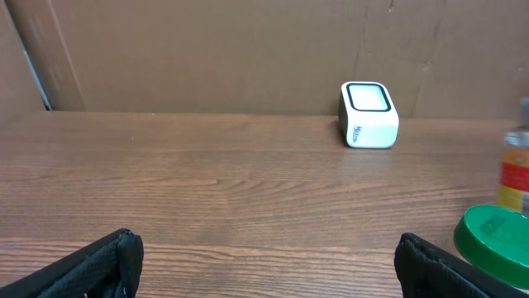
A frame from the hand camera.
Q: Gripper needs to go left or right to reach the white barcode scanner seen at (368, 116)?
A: right
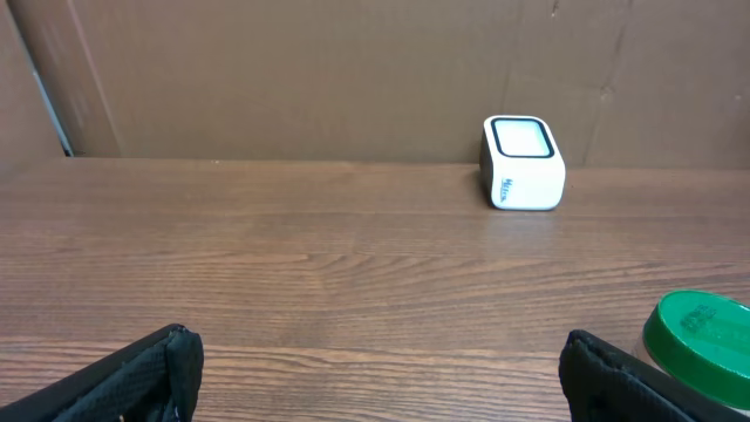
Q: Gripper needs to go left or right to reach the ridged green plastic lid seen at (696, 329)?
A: right
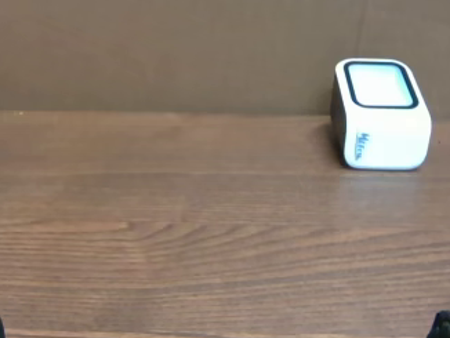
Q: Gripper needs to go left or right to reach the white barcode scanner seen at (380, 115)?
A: right
